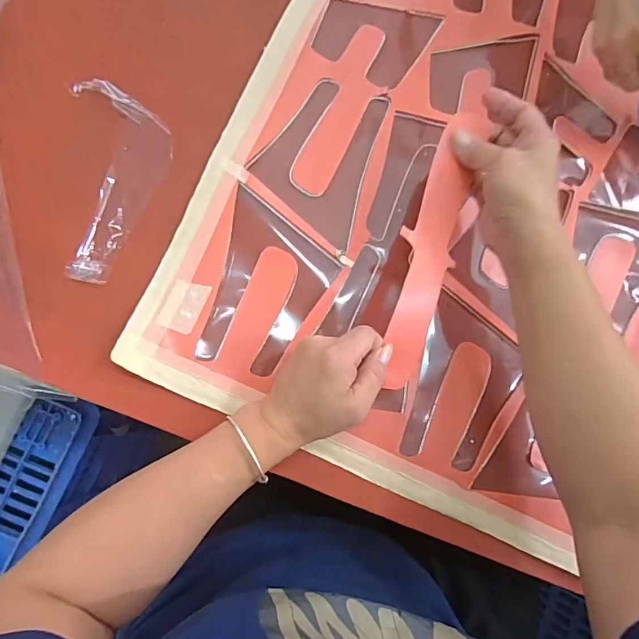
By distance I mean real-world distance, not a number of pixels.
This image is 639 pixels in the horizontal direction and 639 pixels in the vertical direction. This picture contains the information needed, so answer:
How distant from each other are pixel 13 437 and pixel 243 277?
0.477m

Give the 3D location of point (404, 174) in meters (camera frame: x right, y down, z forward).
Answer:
(0.078, -0.130, 0.424)

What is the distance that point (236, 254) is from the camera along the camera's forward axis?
0.393m

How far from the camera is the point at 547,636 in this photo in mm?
449

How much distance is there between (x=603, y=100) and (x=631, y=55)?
8.2 centimetres

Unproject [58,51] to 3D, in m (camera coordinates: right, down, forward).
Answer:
(-0.225, -0.226, 0.401)

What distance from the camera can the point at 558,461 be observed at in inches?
12.13

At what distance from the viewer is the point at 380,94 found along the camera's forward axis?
442mm

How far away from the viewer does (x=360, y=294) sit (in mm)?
396

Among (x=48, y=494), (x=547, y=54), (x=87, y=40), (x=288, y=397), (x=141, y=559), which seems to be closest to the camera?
(x=141, y=559)

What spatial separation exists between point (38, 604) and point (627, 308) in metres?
0.530

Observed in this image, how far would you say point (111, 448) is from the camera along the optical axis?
71.8cm

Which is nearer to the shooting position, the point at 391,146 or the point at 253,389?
the point at 253,389

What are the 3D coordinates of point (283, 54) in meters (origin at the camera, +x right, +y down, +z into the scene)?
(-0.034, -0.242, 0.438)

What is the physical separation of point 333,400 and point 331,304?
4.18 inches

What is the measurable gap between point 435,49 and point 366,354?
0.320m

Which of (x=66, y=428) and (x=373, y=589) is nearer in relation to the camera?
(x=373, y=589)

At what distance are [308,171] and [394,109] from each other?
10.2 cm

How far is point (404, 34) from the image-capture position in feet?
1.511

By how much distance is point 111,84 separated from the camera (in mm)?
409

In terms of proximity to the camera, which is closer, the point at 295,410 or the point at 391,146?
the point at 295,410

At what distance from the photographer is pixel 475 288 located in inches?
17.47

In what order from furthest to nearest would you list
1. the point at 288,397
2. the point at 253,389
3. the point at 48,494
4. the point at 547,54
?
the point at 48,494 > the point at 547,54 > the point at 253,389 > the point at 288,397
